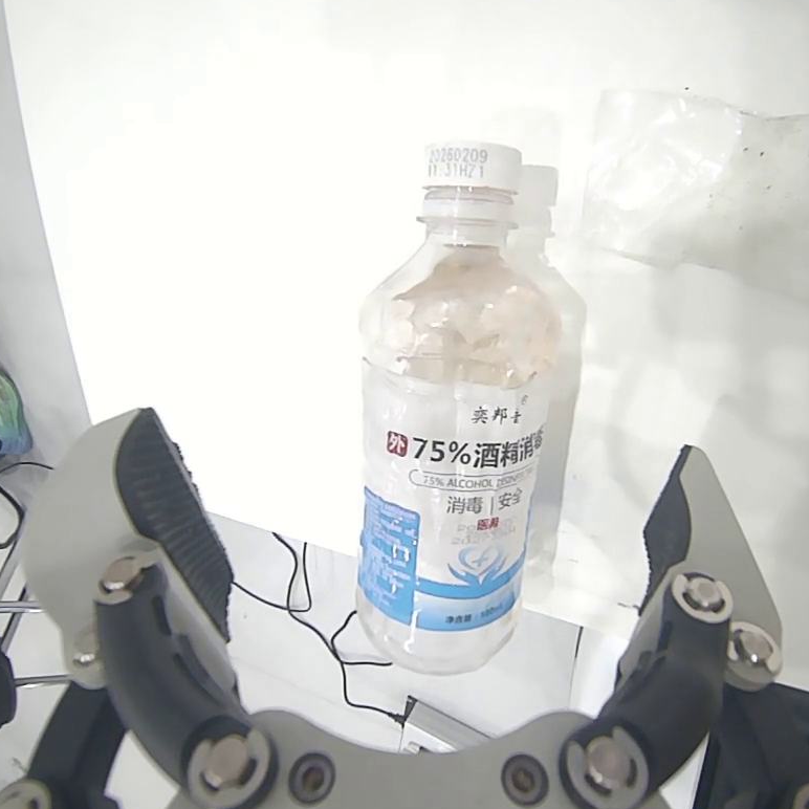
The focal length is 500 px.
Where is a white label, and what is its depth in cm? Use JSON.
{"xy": [453, 457], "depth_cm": 15.3}
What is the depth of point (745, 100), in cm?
13.9
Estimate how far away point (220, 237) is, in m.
0.238
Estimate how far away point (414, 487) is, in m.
0.158
